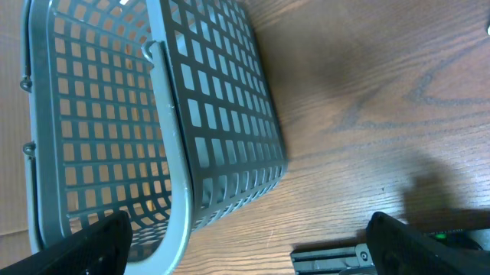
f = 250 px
1. Determine the left-right offset of the basket @ (143, 81) from the fingertips.
[A] left by 19 centimeters [B] right by 19 centimeters
A
2. find the forward offset of the basket @ (143, 81) from the fingertips along the tool axis
[A] 22 centimeters [B] 38 centimeters
B
